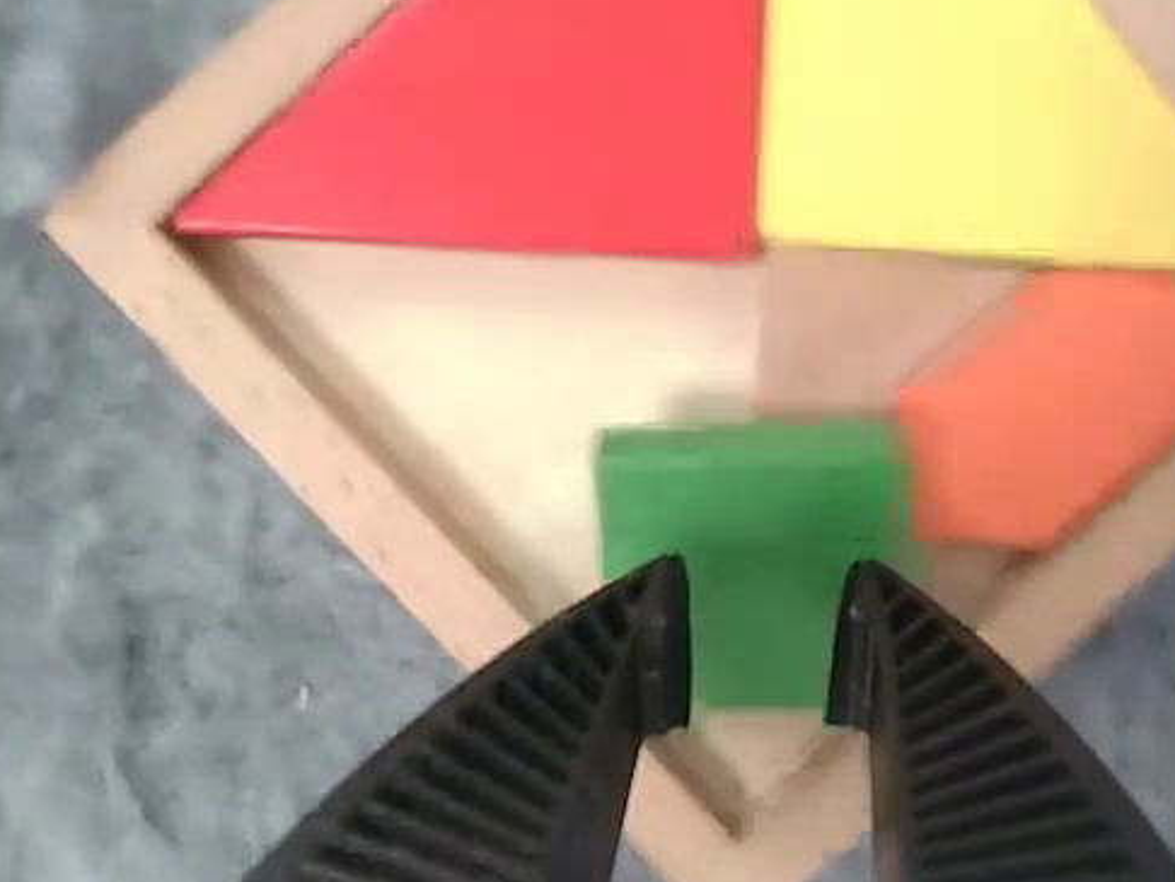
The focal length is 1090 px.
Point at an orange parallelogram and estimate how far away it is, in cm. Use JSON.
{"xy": [1096, 402], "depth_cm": 15.0}
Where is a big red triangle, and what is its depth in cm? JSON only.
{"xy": [554, 76], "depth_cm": 14.2}
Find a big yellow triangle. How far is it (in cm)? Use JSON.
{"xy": [963, 64], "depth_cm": 14.5}
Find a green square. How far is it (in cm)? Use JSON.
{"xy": [745, 511], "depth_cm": 13.9}
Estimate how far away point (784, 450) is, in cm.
13.8
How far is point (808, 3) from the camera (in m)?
0.143
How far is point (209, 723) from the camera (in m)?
0.151
